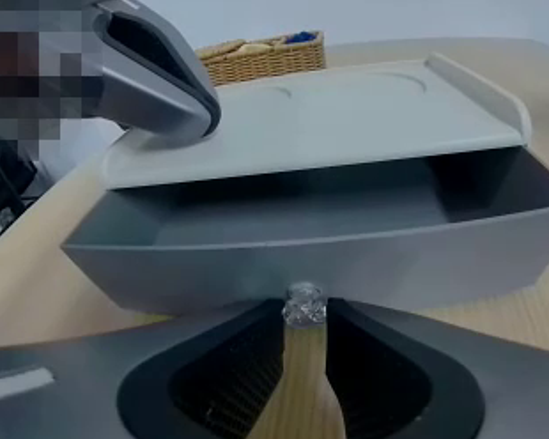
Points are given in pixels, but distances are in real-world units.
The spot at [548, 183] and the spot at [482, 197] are 4.6 cm apart.
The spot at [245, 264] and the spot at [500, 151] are 15.0 cm apart.
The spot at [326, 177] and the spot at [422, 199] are 7.2 cm apart.
